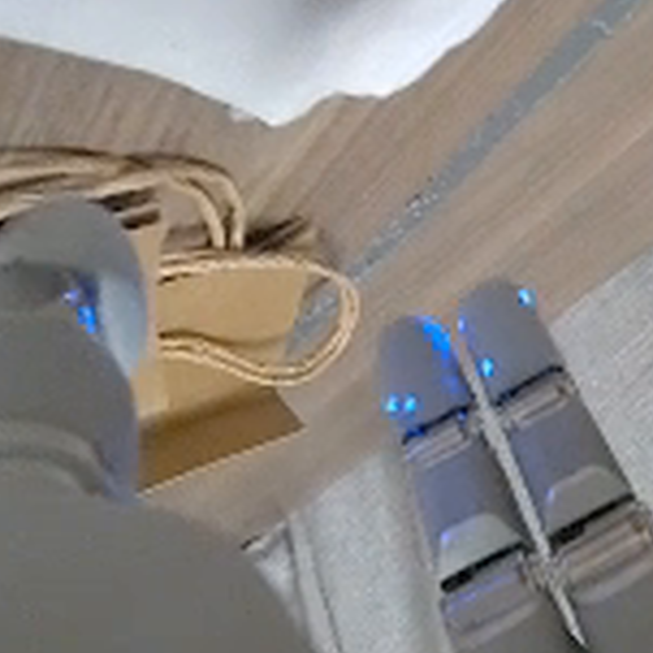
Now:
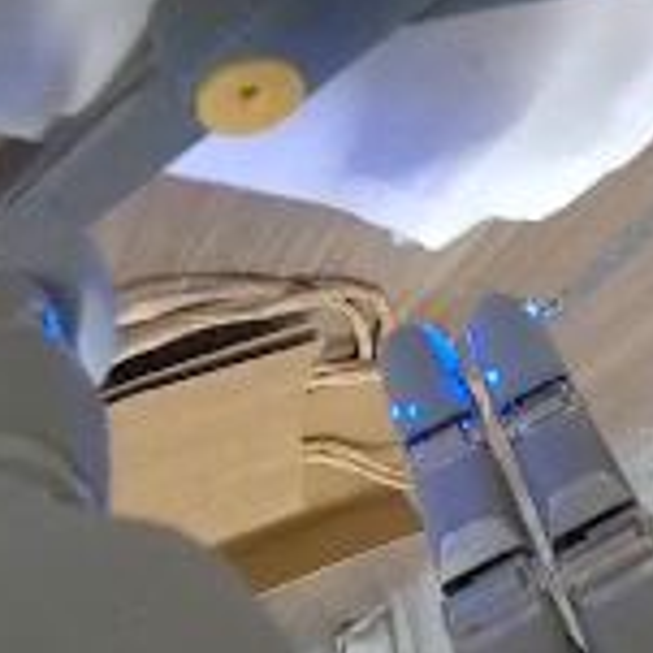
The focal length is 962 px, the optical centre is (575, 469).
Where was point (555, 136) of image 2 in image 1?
[389, 4]
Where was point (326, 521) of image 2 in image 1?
[198, 423]
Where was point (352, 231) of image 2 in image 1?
[186, 103]
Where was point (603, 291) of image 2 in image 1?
[474, 181]
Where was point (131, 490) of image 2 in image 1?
out of view
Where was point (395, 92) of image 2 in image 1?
out of view
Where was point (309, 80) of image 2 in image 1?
out of view
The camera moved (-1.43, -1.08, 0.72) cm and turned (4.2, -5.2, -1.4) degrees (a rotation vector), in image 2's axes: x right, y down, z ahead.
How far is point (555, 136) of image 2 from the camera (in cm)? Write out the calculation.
Match in image 1: (389, 4)
Lens distortion: small, but non-square pixels can throw off triangulation
Depth by eye ~ 21.8 cm
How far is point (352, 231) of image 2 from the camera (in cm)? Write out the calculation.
Match in image 1: (186, 103)
Lens distortion: small, but non-square pixels can throw off triangulation
Depth by eye ~ 23.5 cm
